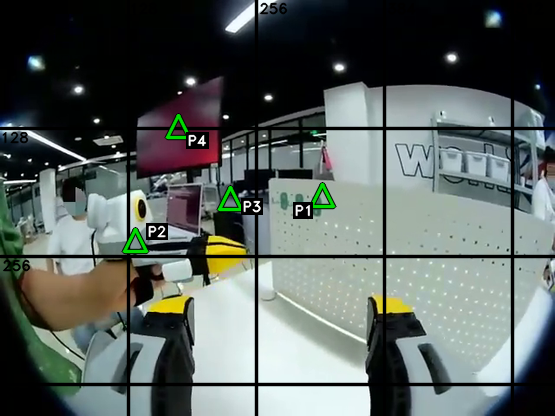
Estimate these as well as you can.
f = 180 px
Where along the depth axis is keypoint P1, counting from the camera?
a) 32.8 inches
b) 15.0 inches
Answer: b) 15.0 inches
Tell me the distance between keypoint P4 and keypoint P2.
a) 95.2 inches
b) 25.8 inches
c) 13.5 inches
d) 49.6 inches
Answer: b) 25.8 inches
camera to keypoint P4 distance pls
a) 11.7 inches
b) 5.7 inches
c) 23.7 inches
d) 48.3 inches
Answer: c) 23.7 inches
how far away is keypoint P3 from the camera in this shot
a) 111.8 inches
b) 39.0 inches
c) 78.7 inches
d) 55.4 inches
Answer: a) 111.8 inches
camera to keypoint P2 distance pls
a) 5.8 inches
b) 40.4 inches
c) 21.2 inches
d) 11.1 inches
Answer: a) 5.8 inches
